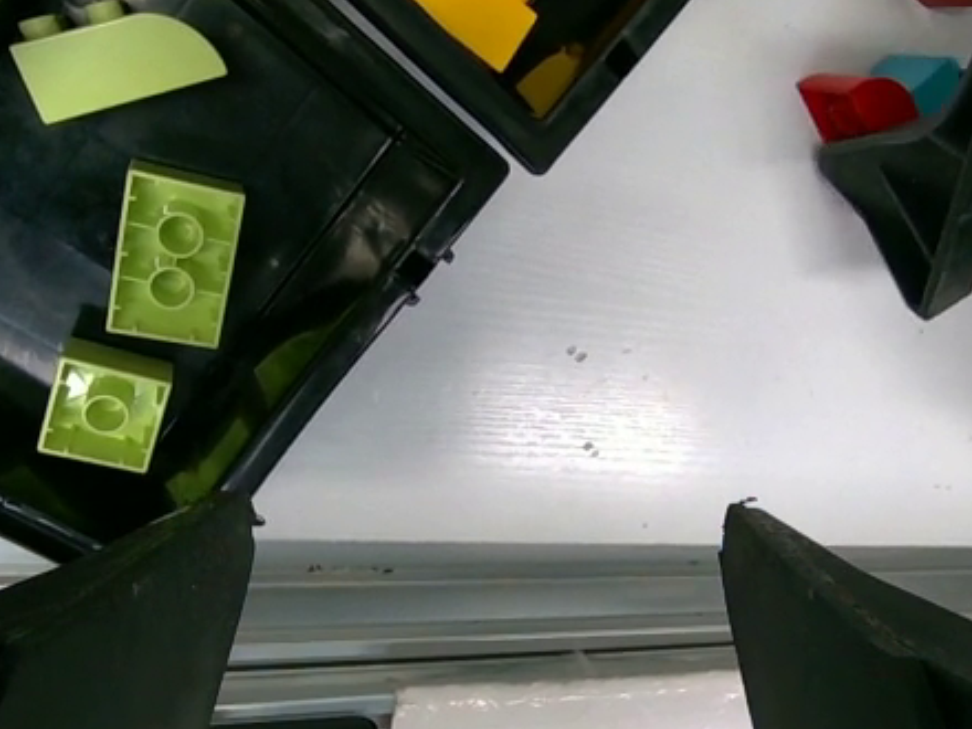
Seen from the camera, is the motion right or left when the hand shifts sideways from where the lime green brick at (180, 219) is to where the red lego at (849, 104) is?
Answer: right
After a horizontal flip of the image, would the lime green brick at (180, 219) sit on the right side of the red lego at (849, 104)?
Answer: yes
